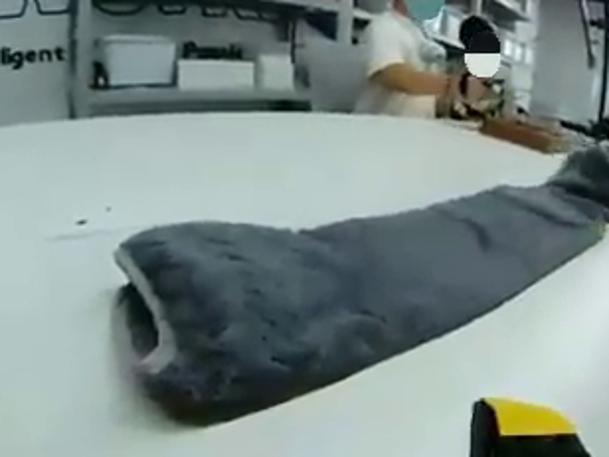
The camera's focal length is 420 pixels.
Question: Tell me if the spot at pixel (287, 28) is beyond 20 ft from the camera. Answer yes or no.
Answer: no

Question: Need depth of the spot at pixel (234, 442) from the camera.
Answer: 0.5 ft

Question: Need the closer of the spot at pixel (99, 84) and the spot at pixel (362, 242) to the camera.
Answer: the spot at pixel (362, 242)

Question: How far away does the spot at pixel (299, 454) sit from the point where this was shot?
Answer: 0.5 ft

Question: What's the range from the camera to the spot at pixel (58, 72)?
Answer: 6.6 ft

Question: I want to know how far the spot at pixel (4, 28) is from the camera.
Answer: 5.6 ft

